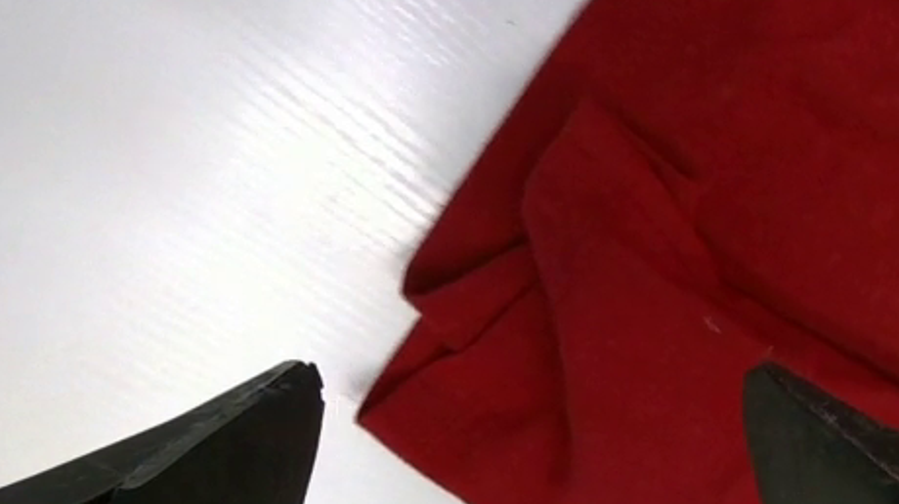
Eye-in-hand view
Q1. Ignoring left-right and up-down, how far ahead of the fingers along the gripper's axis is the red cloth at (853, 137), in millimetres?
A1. About 90 mm, forward only.

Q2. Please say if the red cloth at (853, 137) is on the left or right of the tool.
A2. Going by the photo, right.

